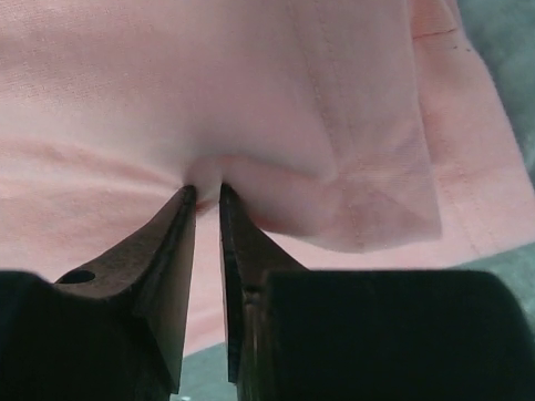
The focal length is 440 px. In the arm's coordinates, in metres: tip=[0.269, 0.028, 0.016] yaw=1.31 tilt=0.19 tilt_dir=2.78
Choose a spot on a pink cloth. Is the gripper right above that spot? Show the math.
Pink cloth: pixel (82, 48)
Spot straight below the gripper: (207, 185)
Offset right in the image: about -0.033 m
Offset up in the image: about 0.054 m
Image right, in the arm's axes = (cos(yaw), sin(yaw)) = (cos(1.31), sin(1.31)) = (0.258, 0.966)
Image up, in the arm's axes = (-sin(yaw), cos(yaw)) = (-0.966, 0.258)
Move = offset right * image right + offset up * image up = -0.033 * (0.258, 0.966) + 0.054 * (-0.966, 0.258) = (-0.061, -0.018) m
Target = tip + move = (0.269, 0.028) + (-0.061, -0.018) = (0.208, 0.010) m
Length of the move = sqrt((-0.061)^2 + (-0.018)^2) = 0.064 m
Lined up (within 0.02 m)? 0.064 >= 0.02, so no
